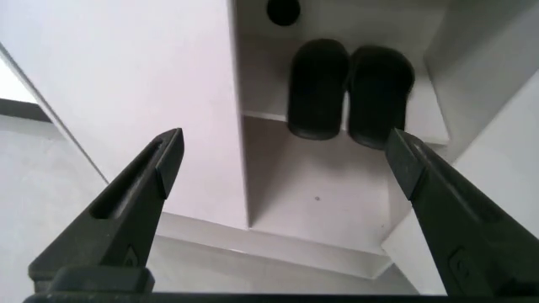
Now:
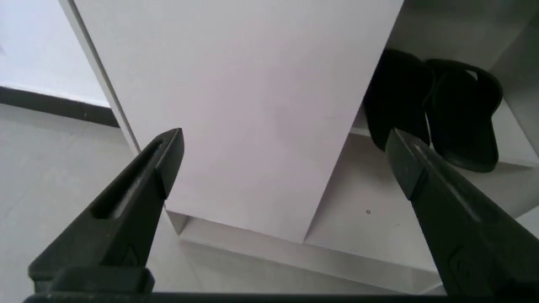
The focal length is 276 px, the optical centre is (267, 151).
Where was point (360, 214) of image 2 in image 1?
[309, 201]
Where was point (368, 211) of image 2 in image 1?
[317, 198]
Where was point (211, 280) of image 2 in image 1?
[176, 271]
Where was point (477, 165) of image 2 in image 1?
[384, 144]
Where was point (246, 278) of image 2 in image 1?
[209, 267]
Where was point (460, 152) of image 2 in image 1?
[369, 133]
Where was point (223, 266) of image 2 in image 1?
[187, 257]
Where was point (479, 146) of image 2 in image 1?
[389, 127]
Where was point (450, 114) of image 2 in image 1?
[366, 97]
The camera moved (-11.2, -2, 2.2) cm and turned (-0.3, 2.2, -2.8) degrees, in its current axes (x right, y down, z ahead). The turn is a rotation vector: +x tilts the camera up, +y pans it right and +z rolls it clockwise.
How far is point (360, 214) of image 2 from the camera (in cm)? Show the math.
In image 1: (309, 201)
Lens distortion: small
Without the rotation = (309, 201) rotated by (0.3, -2.2, 2.8) degrees = (296, 201)
Disparity in x = 296 − 360 = -64 px
Pixels from centre = 296 − 267 = 29 px
Depth = (focal length × move right − pixels from centre × move ahead) ÷ disparity = (276 × (-11.2) − 29 × 2.2) ÷ (-64) = (-3091.2 − 63.8) ÷ (-64) = -3155 ÷ (-64) = 49.3 cm
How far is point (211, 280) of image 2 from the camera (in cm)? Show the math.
In image 1: (176, 271)
Lens distortion: small
Without the rotation = (176, 271) rotated by (0.3, -2.2, 2.8) degrees = (158, 266)
Disparity in x = 158 − 211 = -53 px
Pixels from centre = 158 − 267 = -109 px
Depth = (focal length × move right − pixels from centre × move ahead) ÷ disparity = (276 × (-11.2) − (-109) × 2.2) ÷ (-53) = (-3091.2 − (-239.8)) ÷ (-53) = -2851.4 ÷ (-53) = 53.8 cm
